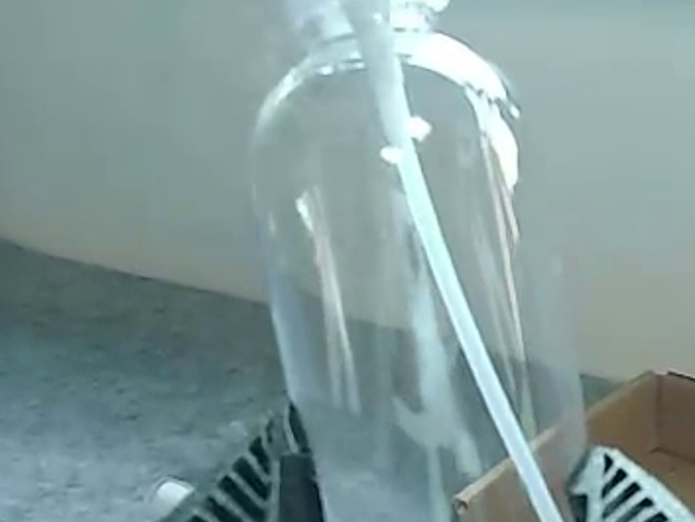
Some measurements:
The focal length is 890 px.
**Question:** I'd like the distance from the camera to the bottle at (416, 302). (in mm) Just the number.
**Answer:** 133

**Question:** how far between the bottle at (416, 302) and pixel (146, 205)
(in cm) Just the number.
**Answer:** 56.1

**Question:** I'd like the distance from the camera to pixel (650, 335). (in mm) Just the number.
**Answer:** 480

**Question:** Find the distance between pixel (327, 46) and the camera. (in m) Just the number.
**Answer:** 0.136

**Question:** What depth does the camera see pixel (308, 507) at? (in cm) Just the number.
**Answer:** 13.1

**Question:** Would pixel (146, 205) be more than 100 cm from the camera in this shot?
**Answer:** Nope.

